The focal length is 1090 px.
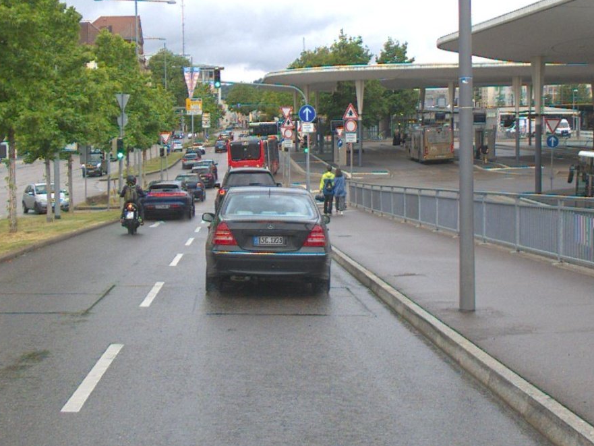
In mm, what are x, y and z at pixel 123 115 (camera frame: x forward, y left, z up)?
(45934, 7353, 4362)

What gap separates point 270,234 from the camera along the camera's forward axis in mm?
13689

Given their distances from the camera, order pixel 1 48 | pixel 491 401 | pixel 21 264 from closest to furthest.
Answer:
1. pixel 491 401
2. pixel 21 264
3. pixel 1 48

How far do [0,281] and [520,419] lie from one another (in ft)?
34.3

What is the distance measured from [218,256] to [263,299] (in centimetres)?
84

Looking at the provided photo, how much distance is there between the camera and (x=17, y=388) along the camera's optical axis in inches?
316

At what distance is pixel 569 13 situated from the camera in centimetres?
3521

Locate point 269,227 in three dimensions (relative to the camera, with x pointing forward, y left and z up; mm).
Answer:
(13706, 351, -46)

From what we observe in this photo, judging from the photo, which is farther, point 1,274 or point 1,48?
point 1,48

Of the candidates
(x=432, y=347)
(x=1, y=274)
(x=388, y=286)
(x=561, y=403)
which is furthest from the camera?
(x=1, y=274)

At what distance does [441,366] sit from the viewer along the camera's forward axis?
9237 mm

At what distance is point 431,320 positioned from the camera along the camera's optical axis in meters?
11.0

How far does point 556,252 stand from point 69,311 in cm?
806

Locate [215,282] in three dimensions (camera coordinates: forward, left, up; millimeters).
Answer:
(13922, 1047, -721)

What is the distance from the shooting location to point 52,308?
12997mm

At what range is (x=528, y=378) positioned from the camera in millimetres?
7766

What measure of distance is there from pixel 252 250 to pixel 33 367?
5007 millimetres

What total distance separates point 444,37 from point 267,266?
40.3m

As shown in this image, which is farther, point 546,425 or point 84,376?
point 84,376

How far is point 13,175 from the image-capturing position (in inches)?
1078

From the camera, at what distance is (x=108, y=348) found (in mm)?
9903

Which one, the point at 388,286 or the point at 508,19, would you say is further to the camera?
the point at 508,19

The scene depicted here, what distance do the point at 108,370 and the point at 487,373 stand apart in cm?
300
